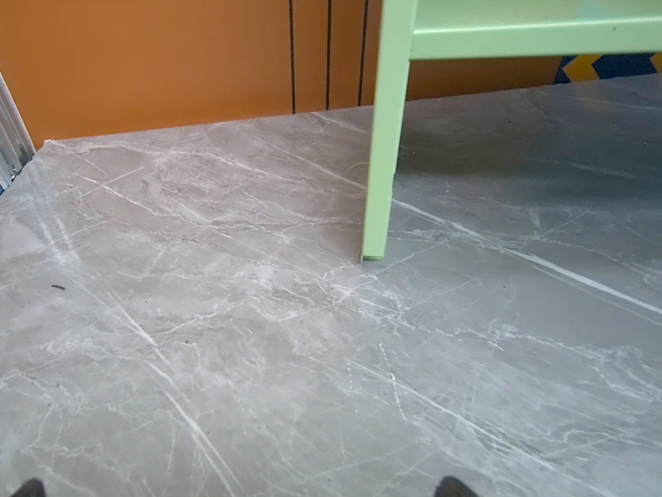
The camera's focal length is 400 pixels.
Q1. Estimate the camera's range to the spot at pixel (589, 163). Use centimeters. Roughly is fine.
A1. It's about 36cm away.

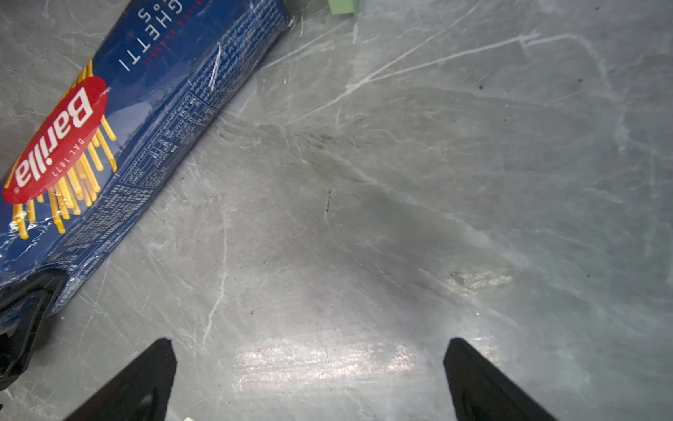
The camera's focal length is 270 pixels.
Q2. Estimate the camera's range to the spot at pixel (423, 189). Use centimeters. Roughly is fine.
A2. It's about 15cm away.

